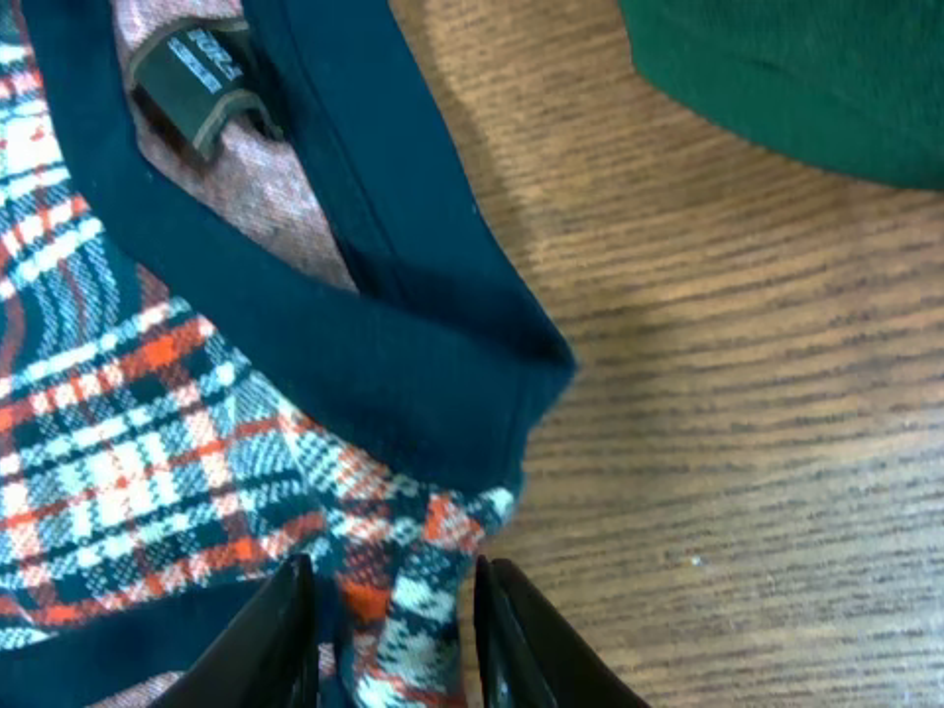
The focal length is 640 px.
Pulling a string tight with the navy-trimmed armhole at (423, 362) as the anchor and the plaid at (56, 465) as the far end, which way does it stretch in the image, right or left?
Left
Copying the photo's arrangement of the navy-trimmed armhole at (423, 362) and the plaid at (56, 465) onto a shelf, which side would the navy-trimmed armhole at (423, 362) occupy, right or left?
Right
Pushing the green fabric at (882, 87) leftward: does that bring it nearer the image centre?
Yes
